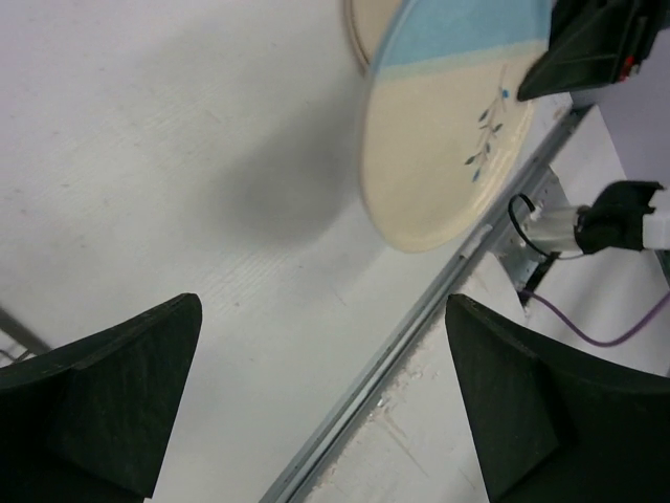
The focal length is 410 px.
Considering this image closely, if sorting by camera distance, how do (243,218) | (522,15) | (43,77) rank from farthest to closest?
(243,218) → (43,77) → (522,15)

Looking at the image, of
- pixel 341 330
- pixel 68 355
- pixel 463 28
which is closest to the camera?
pixel 68 355

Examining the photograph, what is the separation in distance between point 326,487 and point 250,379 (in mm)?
152

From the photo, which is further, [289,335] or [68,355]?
[289,335]

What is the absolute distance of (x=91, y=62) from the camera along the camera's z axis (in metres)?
0.323

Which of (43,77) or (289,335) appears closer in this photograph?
(43,77)

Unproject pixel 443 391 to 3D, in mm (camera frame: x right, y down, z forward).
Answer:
(137, 174, 529)

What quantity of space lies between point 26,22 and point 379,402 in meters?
0.475

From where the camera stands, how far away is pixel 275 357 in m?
0.411

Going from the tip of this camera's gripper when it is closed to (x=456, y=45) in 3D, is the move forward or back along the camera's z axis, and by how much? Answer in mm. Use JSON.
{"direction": "forward", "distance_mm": 97}

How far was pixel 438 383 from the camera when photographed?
1.718ft

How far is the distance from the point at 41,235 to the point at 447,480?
0.535m

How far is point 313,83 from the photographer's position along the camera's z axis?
43.0 centimetres

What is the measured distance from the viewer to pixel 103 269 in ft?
1.081

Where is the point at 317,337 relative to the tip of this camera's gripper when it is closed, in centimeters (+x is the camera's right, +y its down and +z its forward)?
(-1.6, 7.0, 28.7)

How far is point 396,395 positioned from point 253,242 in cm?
25.0

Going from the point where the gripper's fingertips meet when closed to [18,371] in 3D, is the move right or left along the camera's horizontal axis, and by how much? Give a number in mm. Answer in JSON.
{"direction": "left", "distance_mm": 56}

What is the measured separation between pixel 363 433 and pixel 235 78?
39.8 centimetres

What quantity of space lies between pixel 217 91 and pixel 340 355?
296 mm

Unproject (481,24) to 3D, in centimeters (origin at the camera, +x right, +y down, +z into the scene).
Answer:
(8.9, -14.4, 25.1)

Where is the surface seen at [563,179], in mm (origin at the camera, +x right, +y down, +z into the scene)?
(374, -128, 672)

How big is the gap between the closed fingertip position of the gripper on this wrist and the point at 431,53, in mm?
170

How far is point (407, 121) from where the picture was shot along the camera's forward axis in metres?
0.248

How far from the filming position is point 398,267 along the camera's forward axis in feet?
1.623

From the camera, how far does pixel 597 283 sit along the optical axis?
740mm

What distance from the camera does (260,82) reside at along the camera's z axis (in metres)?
0.399

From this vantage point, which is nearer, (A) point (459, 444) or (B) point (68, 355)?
(B) point (68, 355)
